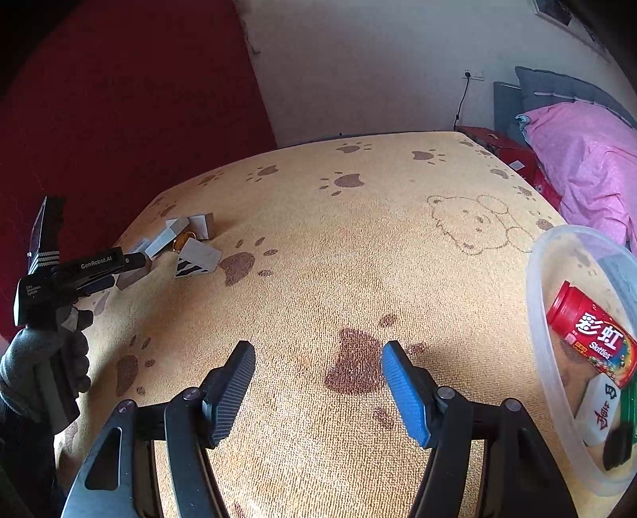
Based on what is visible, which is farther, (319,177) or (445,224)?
(319,177)

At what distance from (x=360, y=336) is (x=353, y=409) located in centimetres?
4.7

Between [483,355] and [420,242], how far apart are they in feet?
0.361

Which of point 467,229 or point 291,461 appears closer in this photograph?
point 291,461

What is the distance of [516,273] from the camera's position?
15.2 centimetres

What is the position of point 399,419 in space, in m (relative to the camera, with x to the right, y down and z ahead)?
(0.042, 0.074, 0.111)

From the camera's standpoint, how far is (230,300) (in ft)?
0.646

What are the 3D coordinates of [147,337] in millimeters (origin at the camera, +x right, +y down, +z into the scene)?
(-164, 53, 189)

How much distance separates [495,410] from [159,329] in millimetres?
251

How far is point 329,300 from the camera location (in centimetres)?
17.5

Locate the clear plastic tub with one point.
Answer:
(541, 358)

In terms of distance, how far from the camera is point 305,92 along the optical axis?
121.8 centimetres

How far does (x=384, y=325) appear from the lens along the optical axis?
0.153 metres

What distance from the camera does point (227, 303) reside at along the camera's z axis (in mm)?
195

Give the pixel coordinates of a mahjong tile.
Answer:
(598,410)

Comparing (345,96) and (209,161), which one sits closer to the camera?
(209,161)

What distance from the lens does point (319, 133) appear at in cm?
143.1

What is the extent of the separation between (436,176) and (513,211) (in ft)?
0.362

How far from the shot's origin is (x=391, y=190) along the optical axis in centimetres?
26.1
